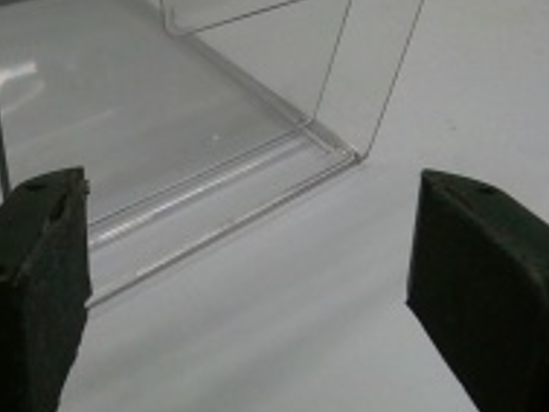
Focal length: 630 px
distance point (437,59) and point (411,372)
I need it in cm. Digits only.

20

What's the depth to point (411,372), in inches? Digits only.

8

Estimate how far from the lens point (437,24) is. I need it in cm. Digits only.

38

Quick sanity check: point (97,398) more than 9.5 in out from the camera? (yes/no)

no

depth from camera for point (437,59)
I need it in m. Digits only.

0.35

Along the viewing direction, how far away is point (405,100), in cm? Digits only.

31

